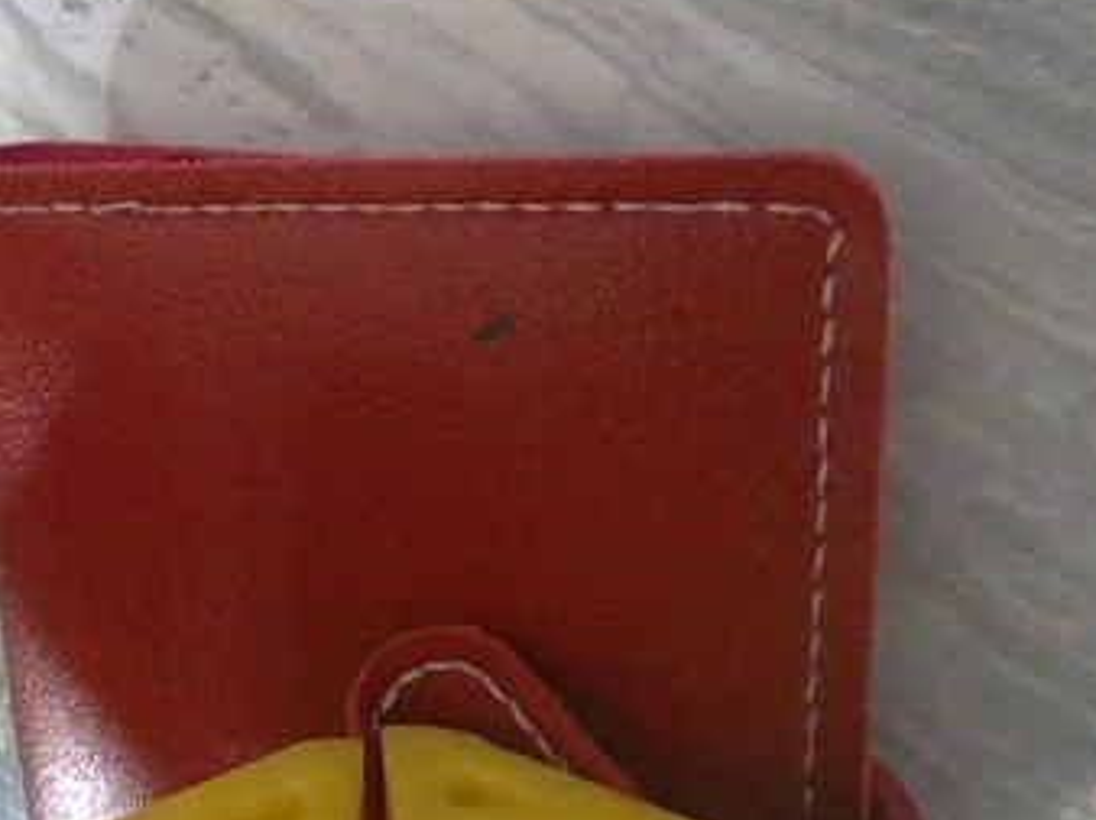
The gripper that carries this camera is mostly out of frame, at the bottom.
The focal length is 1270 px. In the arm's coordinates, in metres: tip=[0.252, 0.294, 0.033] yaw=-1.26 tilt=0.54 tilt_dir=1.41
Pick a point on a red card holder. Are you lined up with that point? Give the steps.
Red card holder: pixel (312, 410)
Where the gripper would land: (483, 679)
Offset right in the image ≈ -0.006 m
Offset up in the image ≈ 0.028 m
Image right, in the arm's axes = (cos(yaw), sin(yaw)) = (cos(-1.26), sin(-1.26)) = (0.306, -0.952)
Image up, in the arm's axes = (-sin(yaw), cos(yaw)) = (0.952, 0.306)
Move = offset right * image right + offset up * image up = -0.006 * (0.306, -0.952) + 0.028 * (0.952, 0.306) = (0.025, 0.014) m
New position = tip + move = (0.252, 0.294) + (0.025, 0.014) = (0.277, 0.308) m
Length of the move = sqrt(0.025^2 + 0.014^2) = 0.029 m
Lined up (within 0.02 m)? 0.029 >= 0.02, so no
